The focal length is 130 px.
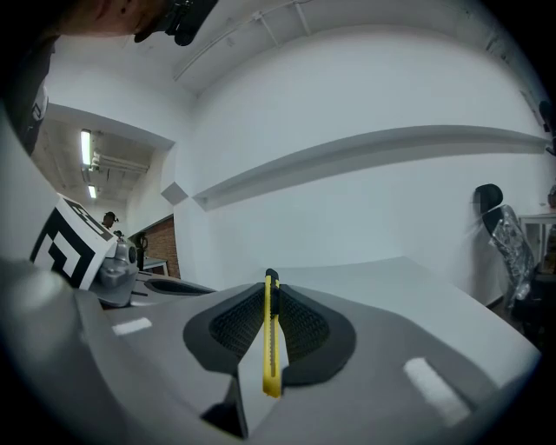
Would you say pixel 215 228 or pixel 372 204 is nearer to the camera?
pixel 372 204

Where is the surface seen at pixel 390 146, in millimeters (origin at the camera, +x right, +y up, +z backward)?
(710, 461, -603)

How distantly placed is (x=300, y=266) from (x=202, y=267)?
3.034 feet

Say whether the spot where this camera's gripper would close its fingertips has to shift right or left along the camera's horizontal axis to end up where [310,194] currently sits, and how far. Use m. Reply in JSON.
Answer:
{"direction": "right", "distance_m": 0.226}

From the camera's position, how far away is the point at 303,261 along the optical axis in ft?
2.777

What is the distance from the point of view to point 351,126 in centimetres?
57.7

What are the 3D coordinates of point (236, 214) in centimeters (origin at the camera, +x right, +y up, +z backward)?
(-34.1, 4.9, -108.4)

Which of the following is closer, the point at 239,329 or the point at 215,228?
the point at 239,329

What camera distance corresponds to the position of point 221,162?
0.970 metres

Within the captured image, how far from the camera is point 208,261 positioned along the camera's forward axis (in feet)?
3.924

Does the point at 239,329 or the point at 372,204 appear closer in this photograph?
the point at 239,329

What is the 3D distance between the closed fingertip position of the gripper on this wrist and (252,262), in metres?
0.976

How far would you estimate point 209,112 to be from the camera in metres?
1.105

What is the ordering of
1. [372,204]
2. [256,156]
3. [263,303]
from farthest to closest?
1. [256,156]
2. [372,204]
3. [263,303]

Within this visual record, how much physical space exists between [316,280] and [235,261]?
2.422 ft

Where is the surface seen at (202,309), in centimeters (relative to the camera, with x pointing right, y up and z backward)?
(-4.0, -4.9, -5.7)

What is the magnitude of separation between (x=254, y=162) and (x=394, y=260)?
1.048m

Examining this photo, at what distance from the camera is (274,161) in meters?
0.785

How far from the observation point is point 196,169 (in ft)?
3.695

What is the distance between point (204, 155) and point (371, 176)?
4.487 ft

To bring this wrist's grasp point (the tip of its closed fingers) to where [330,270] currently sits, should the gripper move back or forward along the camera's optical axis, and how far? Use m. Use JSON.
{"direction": "forward", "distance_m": 0.589}

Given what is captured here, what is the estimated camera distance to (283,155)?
29.38 inches

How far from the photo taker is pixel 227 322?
0.060 m

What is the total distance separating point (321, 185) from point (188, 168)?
1260mm

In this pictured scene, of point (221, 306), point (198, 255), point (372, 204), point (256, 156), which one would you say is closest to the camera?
point (221, 306)

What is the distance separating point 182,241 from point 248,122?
1.278 m

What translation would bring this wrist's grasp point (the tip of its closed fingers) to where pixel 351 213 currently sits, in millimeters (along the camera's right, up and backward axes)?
(454, 93, -619)
